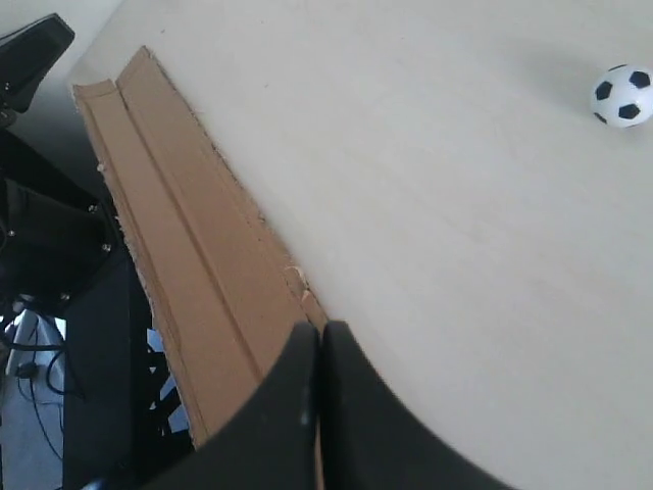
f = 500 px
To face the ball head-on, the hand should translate 16.8 cm to the right and 3.9 cm up.
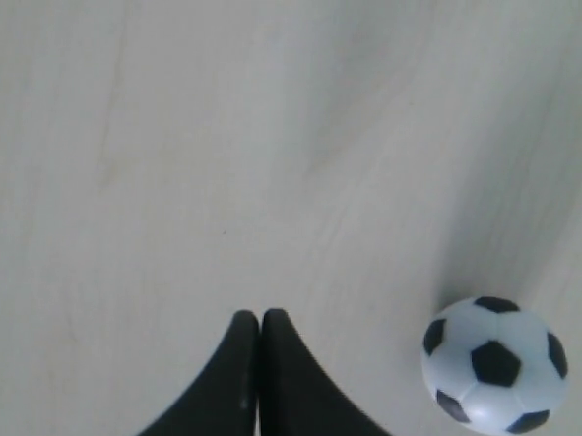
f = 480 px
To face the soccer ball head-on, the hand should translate 5.6 cm to the right and 0.4 cm down.
